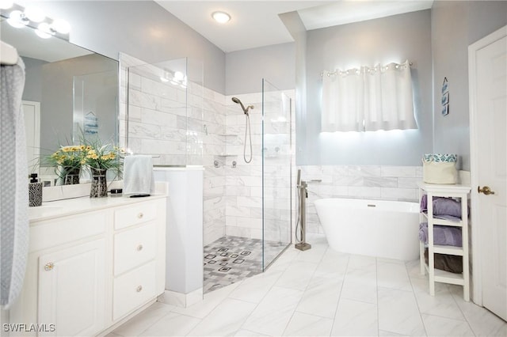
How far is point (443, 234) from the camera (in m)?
2.285
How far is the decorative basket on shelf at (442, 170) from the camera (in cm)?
235.0
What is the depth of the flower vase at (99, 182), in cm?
199.2
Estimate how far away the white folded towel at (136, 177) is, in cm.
197.3
